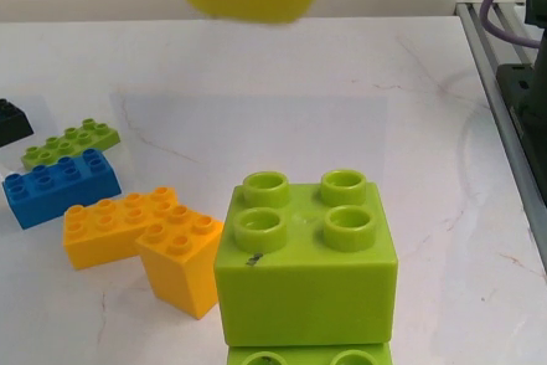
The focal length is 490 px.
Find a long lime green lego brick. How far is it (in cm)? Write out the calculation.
Location: (92, 134)
Edges: (25, 154), (115, 129)
Apparent size = sqrt((115 - 25)^2 + (154 - 129)^2) = 93 px
Actual size ≈ 6.5 cm
Depth = focal length * actual size / apparent size = 490 * 6.5 / 93 = 34.2 cm
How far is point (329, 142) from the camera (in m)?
0.359
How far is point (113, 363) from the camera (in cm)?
22.3
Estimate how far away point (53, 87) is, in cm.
46.1
